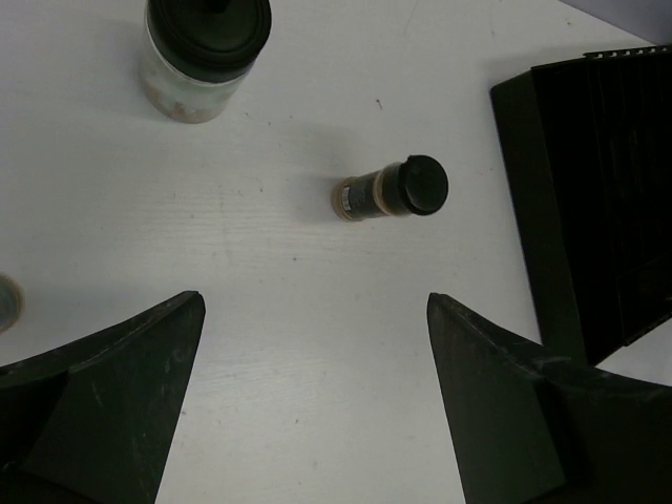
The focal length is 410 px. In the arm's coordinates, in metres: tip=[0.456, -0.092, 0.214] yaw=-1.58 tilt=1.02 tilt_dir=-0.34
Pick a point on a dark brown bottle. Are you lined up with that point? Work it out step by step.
Dark brown bottle: pixel (395, 189)
Where the gripper would land if it went straight down: (208, 288)
Gap right in the image ≈ 0.097 m
Gap up in the image ≈ 0.067 m
Image right, in the arm's axes = (cos(yaw), sin(yaw)) = (cos(-1.58), sin(-1.58)) = (-0.009, -1.000)
Image up, in the arm's axes = (-sin(yaw), cos(yaw)) = (1.000, -0.009)
Move = gap right × image right + gap up × image up = 0.097 × (-0.009, -1.000) + 0.067 × (1.000, -0.009) = (0.066, -0.098) m
Target = tip + move = (0.456, -0.092) + (0.066, -0.098) = (0.522, -0.190) m
Distance to move = √(0.066² + (-0.098)²) = 0.118 m
Lined up (within 0.02 m)? 0.118 ≥ 0.02, so no
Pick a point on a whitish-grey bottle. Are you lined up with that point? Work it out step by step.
Whitish-grey bottle: pixel (206, 54)
Where the gripper would land if it went straight down: (208, 288)
Gap right in the image ≈ -0.026 m
Gap up in the image ≈ 0.126 m
Image right, in the arm's axes = (cos(yaw), sin(yaw)) = (cos(-1.58), sin(-1.58)) = (-0.009, -1.000)
Image up, in the arm's axes = (-sin(yaw), cos(yaw)) = (1.000, -0.009)
Move = gap right × image right + gap up × image up = -0.026 × (-0.009, -1.000) + 0.126 × (1.000, -0.009) = (0.126, 0.025) m
Target = tip + move = (0.456, -0.092) + (0.126, 0.025) = (0.582, -0.067) m
Distance to move = √(0.126² + 0.025²) = 0.128 m
Lined up (within 0.02 m)? 0.128 ≥ 0.02, so no
